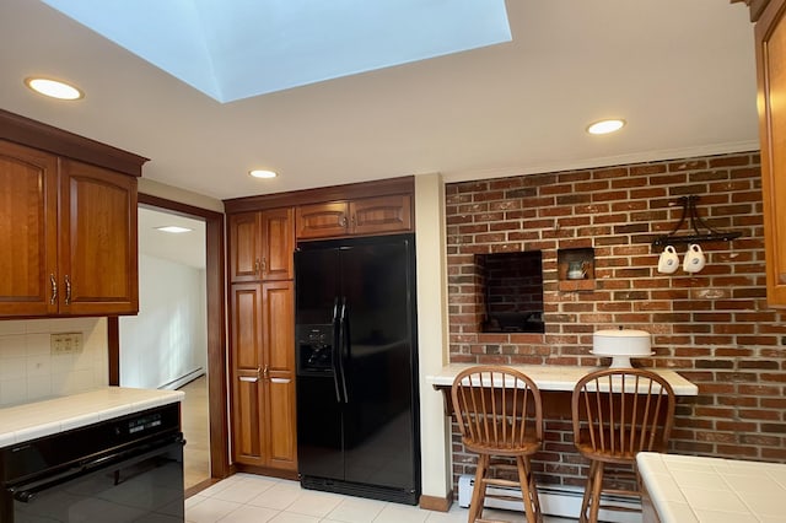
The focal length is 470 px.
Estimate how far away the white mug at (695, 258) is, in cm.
242.4
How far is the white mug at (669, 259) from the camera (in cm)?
249.0
